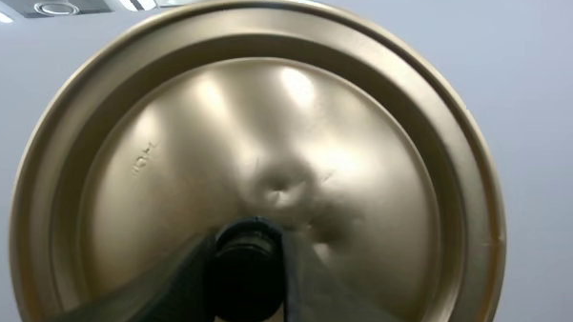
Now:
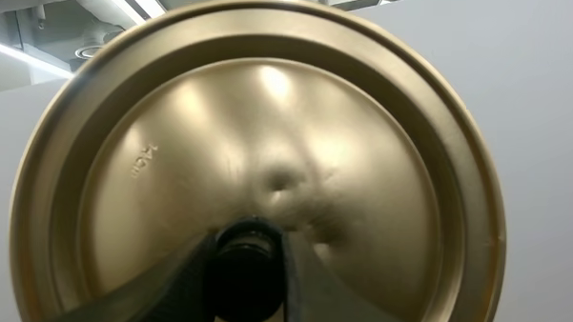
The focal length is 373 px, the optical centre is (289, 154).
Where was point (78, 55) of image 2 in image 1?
[37, 10]
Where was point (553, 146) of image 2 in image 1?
[518, 159]
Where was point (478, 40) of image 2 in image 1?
[460, 44]
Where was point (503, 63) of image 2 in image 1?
[482, 70]
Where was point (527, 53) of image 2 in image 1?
[506, 64]
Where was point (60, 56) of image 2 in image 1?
[17, 8]
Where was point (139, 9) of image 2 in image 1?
out of view
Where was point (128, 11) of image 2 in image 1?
out of view
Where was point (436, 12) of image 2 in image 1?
[423, 9]
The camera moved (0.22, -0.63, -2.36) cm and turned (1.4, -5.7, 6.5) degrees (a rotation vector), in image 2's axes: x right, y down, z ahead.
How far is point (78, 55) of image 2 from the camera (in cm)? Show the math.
Same point in image 1: (37, 10)
Lens distortion: small
With the camera's turn undone = (37, 10) rotated by (-1.4, 5.7, -6.5) degrees = (77, 54)
Disparity in x = 77 − 78 = -1 px, too small to triangulate
Depth ≈ 313.3 cm
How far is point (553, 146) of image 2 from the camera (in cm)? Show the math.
Same point in image 1: (518, 159)
Lens distortion: small
With the camera's turn undone = (518, 159) rotated by (-1.4, 5.7, -6.5) degrees = (572, 139)
Disparity in x = 572 − 553 = 19 px
Pixels from centre = 572 − 289 = 283 px
Depth = (focal length × move right − pixels from centre × move ahead) / disparity = (373 × 0.22 − 283 × (-2.36)) / 19 = (82.06 − (-667.88)) / 19 = 749.94 / 19 = 39.5 cm
